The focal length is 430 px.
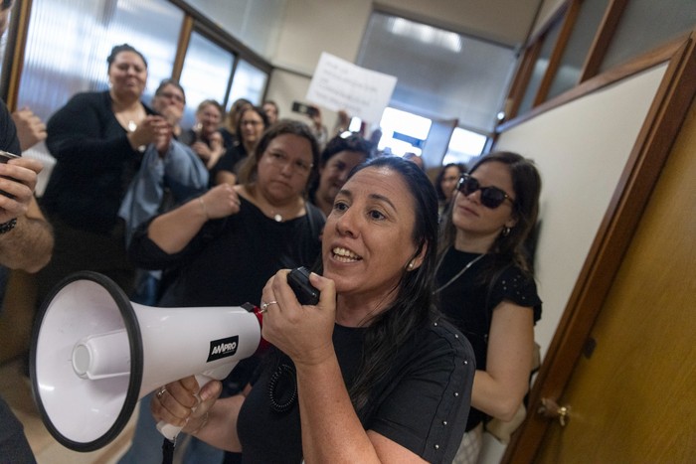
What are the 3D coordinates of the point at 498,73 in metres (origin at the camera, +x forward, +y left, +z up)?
(5.68, -1.97, 2.08)

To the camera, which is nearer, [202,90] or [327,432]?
[327,432]

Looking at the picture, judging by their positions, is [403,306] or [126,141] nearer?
[403,306]

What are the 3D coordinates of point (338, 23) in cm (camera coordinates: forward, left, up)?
(575, 13, 277)

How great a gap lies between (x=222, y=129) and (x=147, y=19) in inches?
40.6

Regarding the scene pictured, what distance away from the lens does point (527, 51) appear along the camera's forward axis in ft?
16.8

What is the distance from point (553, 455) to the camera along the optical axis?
153 cm

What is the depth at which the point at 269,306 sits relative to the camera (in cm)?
79

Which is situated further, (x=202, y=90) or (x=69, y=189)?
(x=202, y=90)

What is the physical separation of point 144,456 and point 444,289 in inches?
50.3

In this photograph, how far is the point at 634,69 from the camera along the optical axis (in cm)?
159

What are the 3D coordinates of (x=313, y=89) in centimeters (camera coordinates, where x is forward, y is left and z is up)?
(320, 25, 105)

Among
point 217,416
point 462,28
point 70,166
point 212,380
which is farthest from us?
point 462,28

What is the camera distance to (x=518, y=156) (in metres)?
1.62

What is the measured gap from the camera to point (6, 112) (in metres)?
1.13

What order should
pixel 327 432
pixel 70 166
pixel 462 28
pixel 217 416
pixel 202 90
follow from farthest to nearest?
pixel 462 28 → pixel 202 90 → pixel 70 166 → pixel 217 416 → pixel 327 432

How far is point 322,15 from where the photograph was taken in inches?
228

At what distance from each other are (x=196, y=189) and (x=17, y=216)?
1.32 metres

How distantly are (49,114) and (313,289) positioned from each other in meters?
2.74

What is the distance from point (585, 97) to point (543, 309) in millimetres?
1027

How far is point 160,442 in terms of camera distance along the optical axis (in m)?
1.54

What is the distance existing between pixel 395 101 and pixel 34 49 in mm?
4271

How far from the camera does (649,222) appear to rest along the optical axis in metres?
1.35
